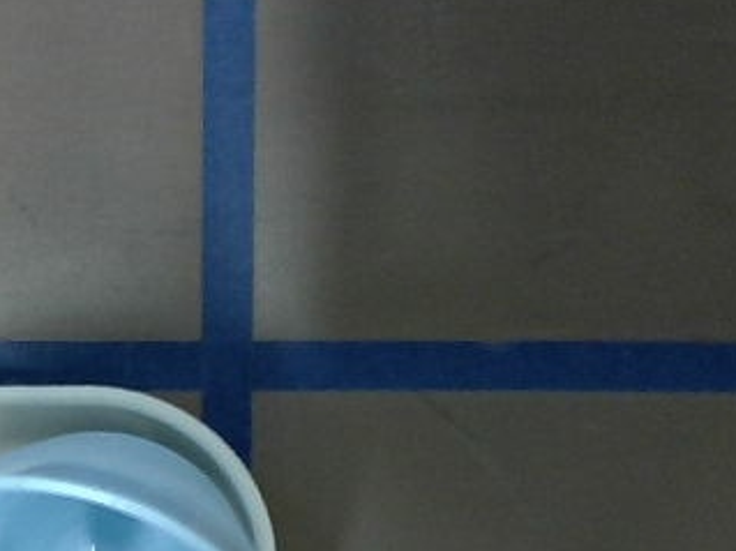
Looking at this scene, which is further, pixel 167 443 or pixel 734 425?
pixel 734 425

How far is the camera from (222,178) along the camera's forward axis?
0.205m

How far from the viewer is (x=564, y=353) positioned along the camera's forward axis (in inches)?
8.43

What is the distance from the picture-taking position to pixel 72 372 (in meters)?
0.203

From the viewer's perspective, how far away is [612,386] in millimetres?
216

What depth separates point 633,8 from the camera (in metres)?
0.212

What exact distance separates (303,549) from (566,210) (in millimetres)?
84

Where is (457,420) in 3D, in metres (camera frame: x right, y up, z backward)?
(0.018, -0.029, -0.213)

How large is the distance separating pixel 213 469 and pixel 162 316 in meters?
0.031

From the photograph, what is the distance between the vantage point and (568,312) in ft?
0.702

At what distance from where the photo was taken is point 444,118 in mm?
209

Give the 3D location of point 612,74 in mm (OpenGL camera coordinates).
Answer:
(45, 37, -212)

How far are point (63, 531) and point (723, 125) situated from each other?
5.84 inches

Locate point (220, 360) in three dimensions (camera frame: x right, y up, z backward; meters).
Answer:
(-0.029, -0.017, -0.207)

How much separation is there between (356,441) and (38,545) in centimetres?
6.6

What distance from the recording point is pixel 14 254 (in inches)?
7.90

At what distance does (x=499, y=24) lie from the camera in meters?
0.209

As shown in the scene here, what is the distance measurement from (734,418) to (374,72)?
98 millimetres
